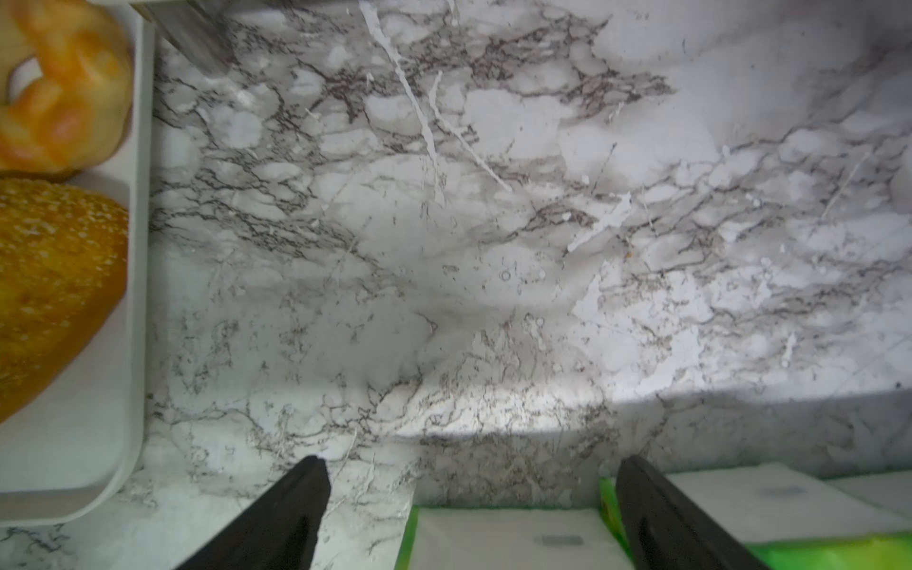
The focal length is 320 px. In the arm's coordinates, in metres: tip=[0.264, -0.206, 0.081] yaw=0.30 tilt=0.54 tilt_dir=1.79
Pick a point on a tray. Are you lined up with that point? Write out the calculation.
Tray: pixel (93, 434)
Going straight down, the gripper lands at: (458, 402)
Gap right in the picture ≈ -0.187 m
Gap up in the picture ≈ -0.011 m
Picture right, in the arm's axes = (cos(yaw), sin(yaw)) = (cos(0.30), sin(0.30)) = (0.955, 0.296)
Picture up, in the arm's axes = (-sin(yaw), cos(yaw)) = (-0.296, 0.955)
Move = gap right · picture right + gap up · picture up = -0.187 · (0.955, 0.296) + (-0.011) · (-0.296, 0.955) = (-0.175, -0.066) m
Goal = tip + move = (0.264, -0.206) + (-0.175, -0.066) = (0.089, -0.272) m
Distance to move = √((-0.175)² + (-0.066)²) = 0.187 m
Lined up (within 0.02 m)? 0.187 ≥ 0.02, so no
